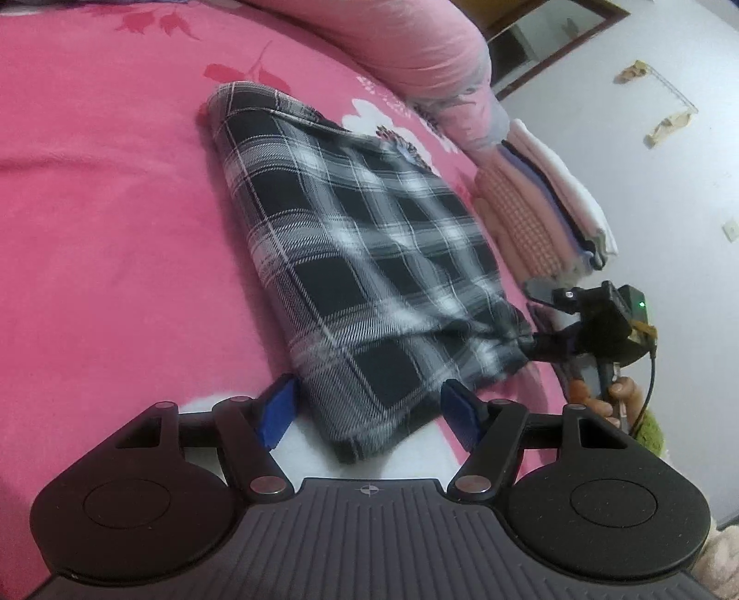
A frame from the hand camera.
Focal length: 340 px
(1) Pixel (326,348) is how far from the camera? I need it in cm.
Solution: I'd estimate 13.8 centimeters.
(2) Which is nearest the camera out of pixel (268,492) and pixel (580,273)?
Solution: Looks like pixel (268,492).
(3) Which is farther from the spot the photo was taken from, pixel (318,413) or pixel (600,402)?
Solution: Pixel (600,402) is the more distant one.
(4) Work out how far pixel (621,165) is from the camera's viewpoint. I need it in cm.
Solution: Estimated at 123.3 centimeters.
(5) In three-dimensional space, how far apart are pixel (600,402) and pixel (318,413)? I need it in cm.
Solution: approx 26.9 centimeters
